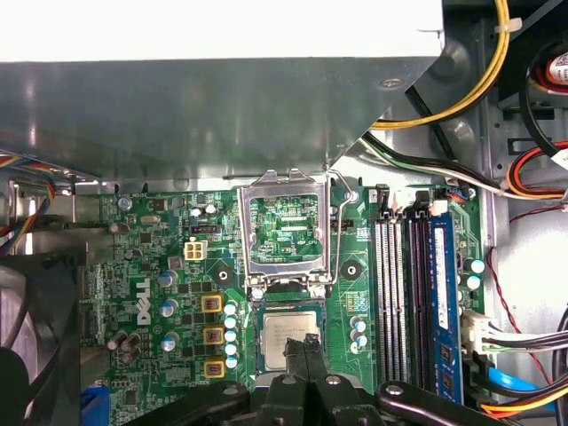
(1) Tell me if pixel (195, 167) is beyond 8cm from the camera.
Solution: Yep
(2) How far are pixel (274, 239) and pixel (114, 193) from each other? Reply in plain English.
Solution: A string stretched from pixel (274, 239) to pixel (114, 193) would measure 9.8cm.
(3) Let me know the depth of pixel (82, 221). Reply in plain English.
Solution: Seen from the camera, pixel (82, 221) lies at a depth of 18.3cm.
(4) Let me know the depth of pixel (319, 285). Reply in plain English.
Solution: From the viewpoint of this photo, pixel (319, 285) is 20.5cm away.
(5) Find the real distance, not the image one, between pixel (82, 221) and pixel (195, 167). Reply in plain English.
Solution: Measured point to point, pixel (82, 221) and pixel (195, 167) are 6.8cm apart.
